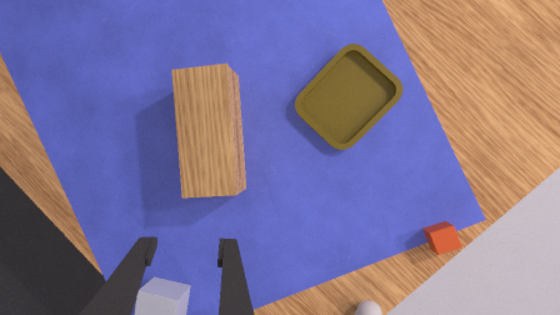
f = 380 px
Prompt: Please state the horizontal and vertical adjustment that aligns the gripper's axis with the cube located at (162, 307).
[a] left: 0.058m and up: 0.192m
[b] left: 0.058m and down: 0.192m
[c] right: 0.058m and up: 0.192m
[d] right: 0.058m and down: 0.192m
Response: b

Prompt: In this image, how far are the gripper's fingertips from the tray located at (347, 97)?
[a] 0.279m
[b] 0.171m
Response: a

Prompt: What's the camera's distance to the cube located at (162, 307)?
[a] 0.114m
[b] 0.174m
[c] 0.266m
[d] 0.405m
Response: d

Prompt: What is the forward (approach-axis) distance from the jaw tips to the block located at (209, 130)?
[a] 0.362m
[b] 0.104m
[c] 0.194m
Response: c

